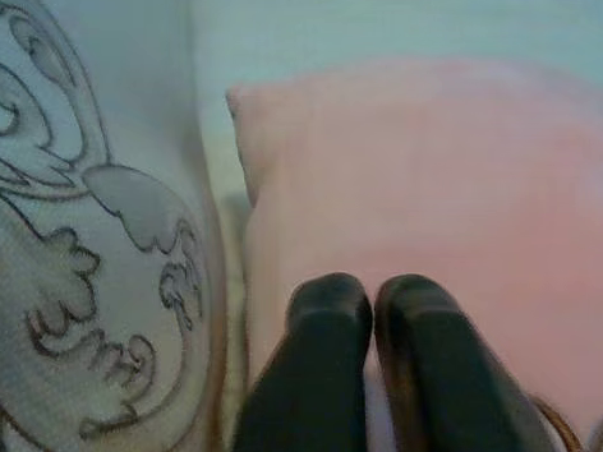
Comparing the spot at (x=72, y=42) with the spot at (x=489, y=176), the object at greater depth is the spot at (x=489, y=176).
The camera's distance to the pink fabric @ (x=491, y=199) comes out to 0.20 metres.
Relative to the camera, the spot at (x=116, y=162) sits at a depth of 0.16 metres.
